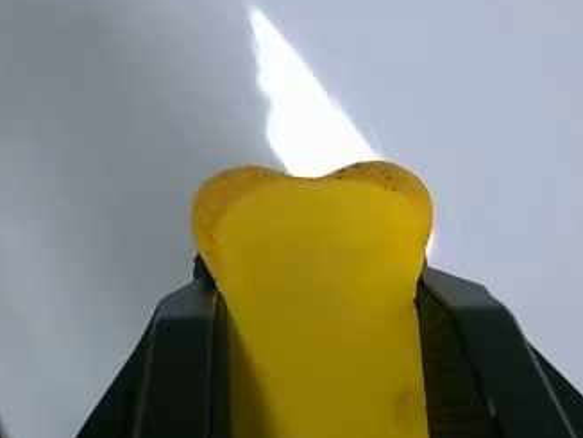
The camera is separated from the spot at (285, 358) by 8.8 cm.
Between the spot at (315, 351) and the spot at (27, 270), the one closer to the camera is the spot at (315, 351).
The spot at (322, 34) and the spot at (315, 351) sit about 12.0 cm from each other.
The spot at (322, 34) appears at a camera distance of 18.9 cm.
The distance from the camera to the spot at (185, 365) is 7.6 cm.
In camera coordinates, the spot at (417, 379) has a depth of 9.1 cm.
Measured from the camera, the spot at (353, 299) is 9.3 cm away.
